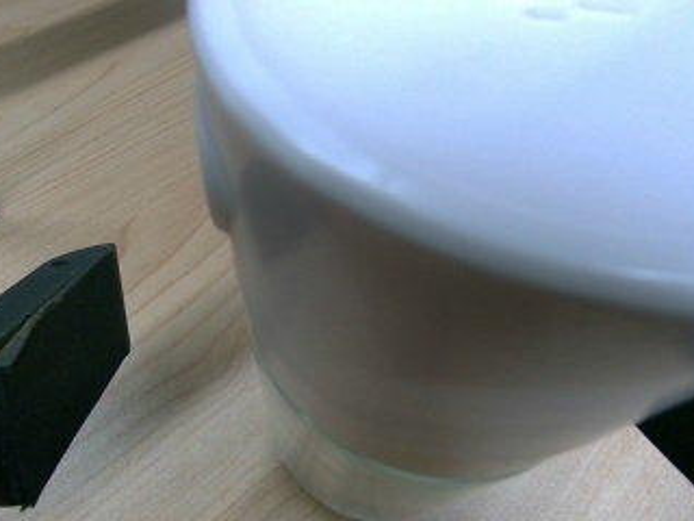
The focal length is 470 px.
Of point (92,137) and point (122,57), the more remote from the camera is point (122,57).
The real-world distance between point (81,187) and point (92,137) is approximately 2.7 centimetres.
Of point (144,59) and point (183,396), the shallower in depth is point (183,396).
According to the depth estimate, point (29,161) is 17.8 centimetres from the camera.
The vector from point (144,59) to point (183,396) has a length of 16.5 centimetres.
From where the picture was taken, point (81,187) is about 17.4 centimetres away.
